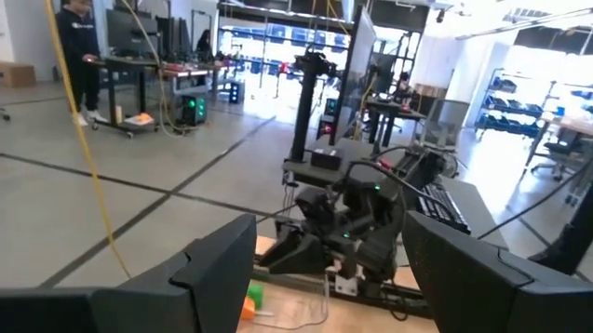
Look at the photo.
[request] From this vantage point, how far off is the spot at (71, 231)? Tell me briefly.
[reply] Around 2.1 m.
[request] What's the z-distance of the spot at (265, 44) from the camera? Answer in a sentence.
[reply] That's 5.1 m.
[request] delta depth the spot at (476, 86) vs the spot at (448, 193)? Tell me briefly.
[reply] Estimated 3.5 m.
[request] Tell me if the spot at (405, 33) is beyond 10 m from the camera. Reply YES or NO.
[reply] NO
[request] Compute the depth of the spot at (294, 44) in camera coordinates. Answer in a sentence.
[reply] It's roughly 5.1 m from the lens.
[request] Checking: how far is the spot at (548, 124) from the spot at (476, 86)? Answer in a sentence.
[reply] They're about 1.1 m apart.
